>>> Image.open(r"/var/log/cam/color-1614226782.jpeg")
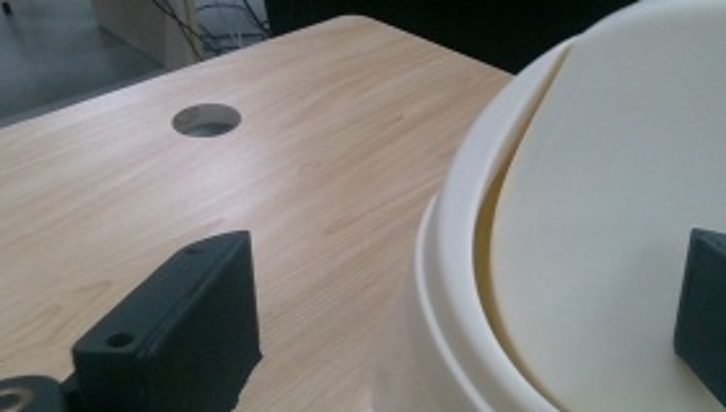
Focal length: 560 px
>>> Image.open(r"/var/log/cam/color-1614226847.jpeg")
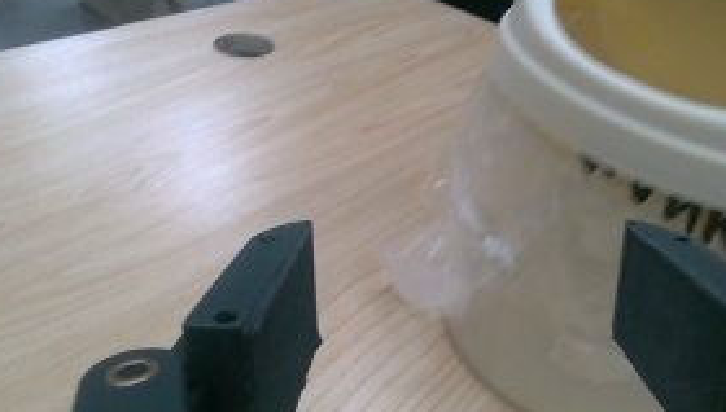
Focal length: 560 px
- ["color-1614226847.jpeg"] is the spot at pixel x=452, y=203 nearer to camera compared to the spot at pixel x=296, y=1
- Yes
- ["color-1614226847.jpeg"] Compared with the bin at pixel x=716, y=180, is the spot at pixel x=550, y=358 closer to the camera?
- No
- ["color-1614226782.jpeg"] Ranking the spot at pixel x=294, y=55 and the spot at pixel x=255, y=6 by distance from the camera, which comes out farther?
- Of the spot at pixel x=294, y=55 and the spot at pixel x=255, y=6, the one sitting further away is the spot at pixel x=255, y=6.
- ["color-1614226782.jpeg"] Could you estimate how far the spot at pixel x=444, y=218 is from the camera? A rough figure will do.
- Along the camera's viewing axis, the spot at pixel x=444, y=218 is 121 millimetres out.
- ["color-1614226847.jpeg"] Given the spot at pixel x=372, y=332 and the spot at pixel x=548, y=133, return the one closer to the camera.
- Between the spot at pixel x=372, y=332 and the spot at pixel x=548, y=133, the one more in the foreground is the spot at pixel x=548, y=133.
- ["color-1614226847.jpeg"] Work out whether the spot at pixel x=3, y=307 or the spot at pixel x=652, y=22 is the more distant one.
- Between the spot at pixel x=3, y=307 and the spot at pixel x=652, y=22, the more distant from the lens is the spot at pixel x=3, y=307.
